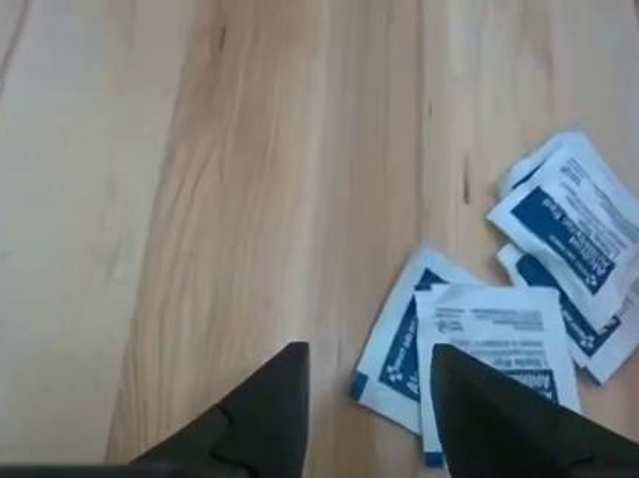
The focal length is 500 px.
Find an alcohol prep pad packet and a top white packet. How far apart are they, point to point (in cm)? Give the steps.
Alcohol prep pad packet: pixel (386, 374), depth ~ 13.5 cm
Top white packet: pixel (573, 219), depth ~ 16.8 cm
Offset across the image ~ 8.2 cm
Depth offset = 16.8 - 13.5 = 3.3 cm
Straight-line distance = sqrt(offset across the image**2 + depth offset**2) = sqrt(8.2**2 + 3.3**2) = 8.8 cm
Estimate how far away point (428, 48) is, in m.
0.176
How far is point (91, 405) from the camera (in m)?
0.117
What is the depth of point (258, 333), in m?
0.132
